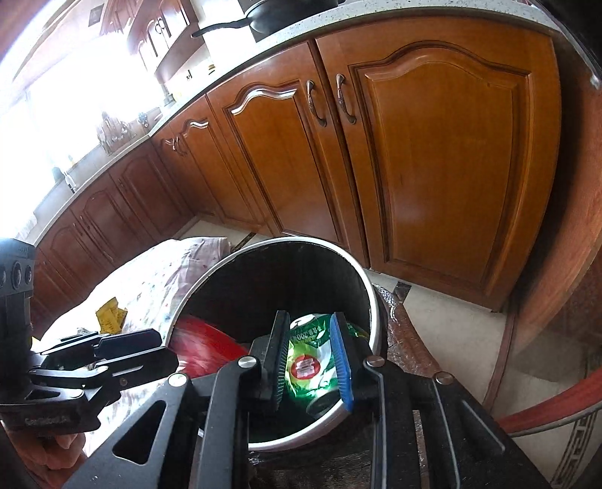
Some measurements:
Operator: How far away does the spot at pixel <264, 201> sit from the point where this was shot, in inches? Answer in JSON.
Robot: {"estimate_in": 32.9}
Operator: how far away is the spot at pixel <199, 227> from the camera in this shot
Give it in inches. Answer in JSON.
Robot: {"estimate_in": 57.6}
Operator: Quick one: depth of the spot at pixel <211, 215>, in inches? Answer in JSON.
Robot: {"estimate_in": 51.7}
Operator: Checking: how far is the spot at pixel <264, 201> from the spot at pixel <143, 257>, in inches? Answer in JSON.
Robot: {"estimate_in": 18.8}
